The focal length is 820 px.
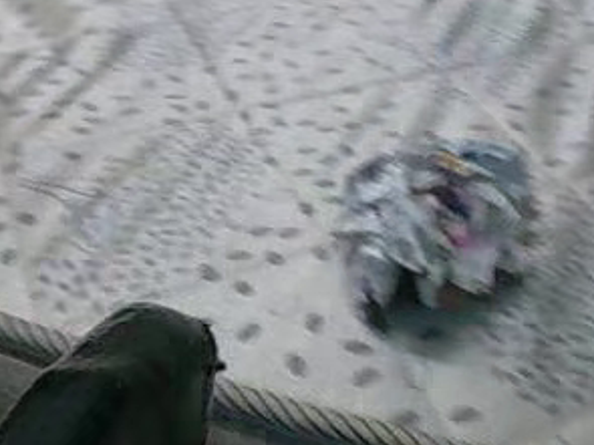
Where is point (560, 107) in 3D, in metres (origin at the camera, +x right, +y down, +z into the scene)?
(0.116, -0.051, 0.353)

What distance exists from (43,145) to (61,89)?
0.147 ft

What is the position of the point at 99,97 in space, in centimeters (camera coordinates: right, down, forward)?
(-8.4, -5.3, 37.9)

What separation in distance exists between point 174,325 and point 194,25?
0.357m

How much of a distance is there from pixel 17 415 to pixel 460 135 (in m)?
0.287

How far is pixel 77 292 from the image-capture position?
0.281 m

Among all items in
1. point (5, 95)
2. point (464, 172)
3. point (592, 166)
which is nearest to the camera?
point (464, 172)

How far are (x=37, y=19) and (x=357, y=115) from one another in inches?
7.44

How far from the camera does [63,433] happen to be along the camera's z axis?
0.069 m

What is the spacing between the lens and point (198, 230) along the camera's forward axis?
30.0cm

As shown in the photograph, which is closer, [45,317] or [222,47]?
[45,317]

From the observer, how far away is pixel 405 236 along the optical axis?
23.8cm

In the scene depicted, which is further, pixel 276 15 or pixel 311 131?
pixel 276 15

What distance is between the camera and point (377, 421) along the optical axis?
0.749 ft

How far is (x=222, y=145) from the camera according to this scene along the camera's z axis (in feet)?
1.122

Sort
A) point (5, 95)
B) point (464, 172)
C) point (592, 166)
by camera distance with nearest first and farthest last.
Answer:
1. point (464, 172)
2. point (592, 166)
3. point (5, 95)

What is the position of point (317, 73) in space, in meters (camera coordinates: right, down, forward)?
(0.010, -0.068, 0.387)

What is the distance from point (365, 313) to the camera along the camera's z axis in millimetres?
260

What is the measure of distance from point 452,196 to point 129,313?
0.554ft

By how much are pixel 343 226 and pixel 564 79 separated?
0.563 feet

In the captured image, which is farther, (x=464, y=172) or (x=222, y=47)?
(x=222, y=47)

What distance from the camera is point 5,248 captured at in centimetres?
30.1

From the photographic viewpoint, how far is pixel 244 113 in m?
0.361
